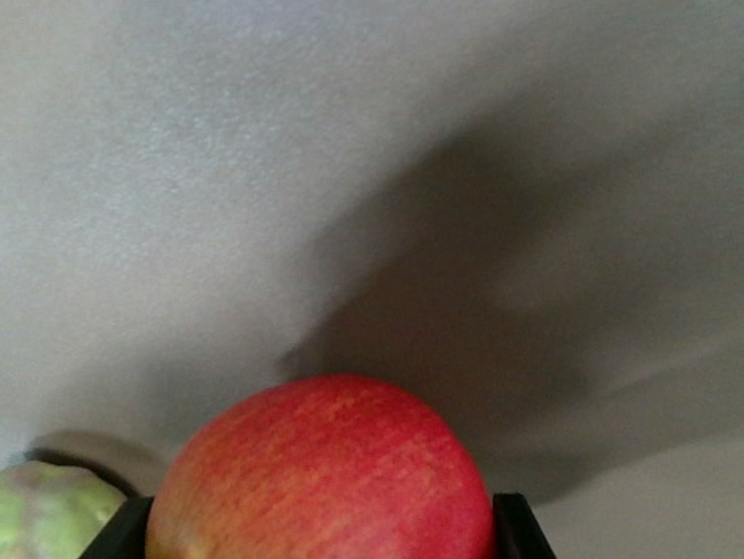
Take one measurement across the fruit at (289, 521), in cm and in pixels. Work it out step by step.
True size: about 7.1 cm
Endpoints: (150, 521), (491, 521)
Size in the image = 491 - 150 = 341 px
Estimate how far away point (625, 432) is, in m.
0.149
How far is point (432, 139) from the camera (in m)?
0.125
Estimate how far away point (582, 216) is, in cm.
12.5
